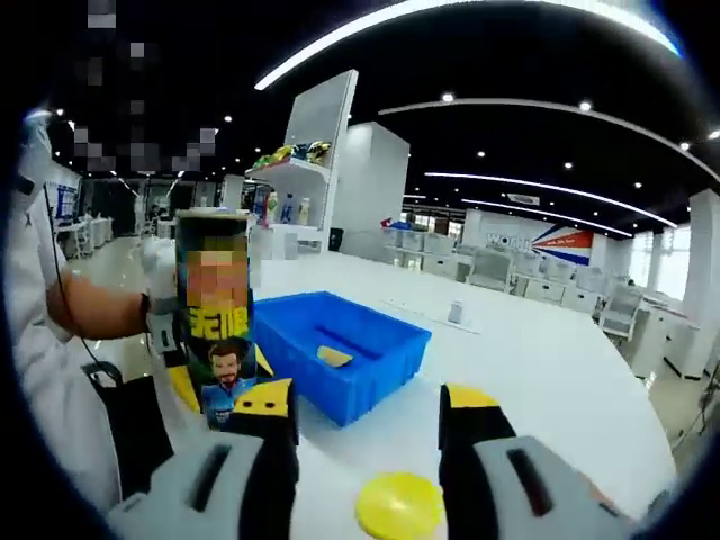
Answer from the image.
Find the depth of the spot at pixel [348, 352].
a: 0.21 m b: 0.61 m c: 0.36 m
c
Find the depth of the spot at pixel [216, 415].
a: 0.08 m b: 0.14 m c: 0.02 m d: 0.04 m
b
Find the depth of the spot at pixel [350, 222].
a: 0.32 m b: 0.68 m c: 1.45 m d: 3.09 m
d
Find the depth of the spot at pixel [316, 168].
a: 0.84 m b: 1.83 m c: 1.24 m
c
